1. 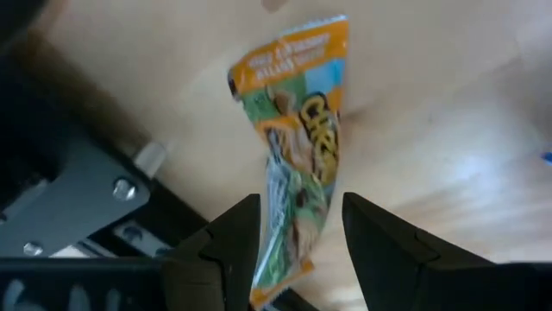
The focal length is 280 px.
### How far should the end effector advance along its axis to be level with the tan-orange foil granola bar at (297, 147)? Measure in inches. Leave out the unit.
0.5

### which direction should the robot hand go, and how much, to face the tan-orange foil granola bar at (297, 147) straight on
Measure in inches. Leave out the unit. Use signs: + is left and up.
(+0.1, +0.8)

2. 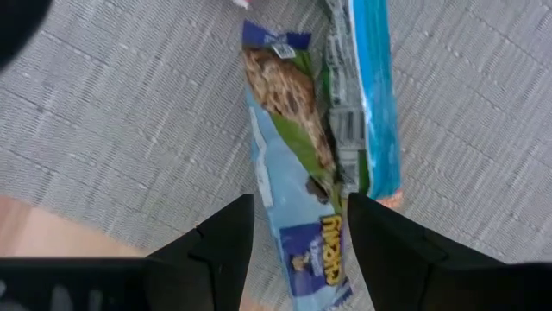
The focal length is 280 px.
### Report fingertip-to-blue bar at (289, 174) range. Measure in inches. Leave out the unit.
0.8

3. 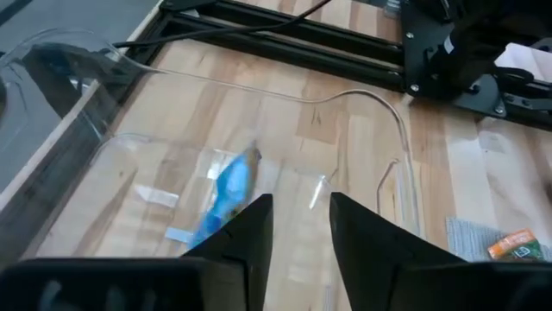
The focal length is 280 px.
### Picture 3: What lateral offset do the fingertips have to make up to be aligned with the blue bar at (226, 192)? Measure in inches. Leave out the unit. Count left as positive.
+2.3

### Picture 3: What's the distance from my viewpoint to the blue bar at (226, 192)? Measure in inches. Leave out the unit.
10.0

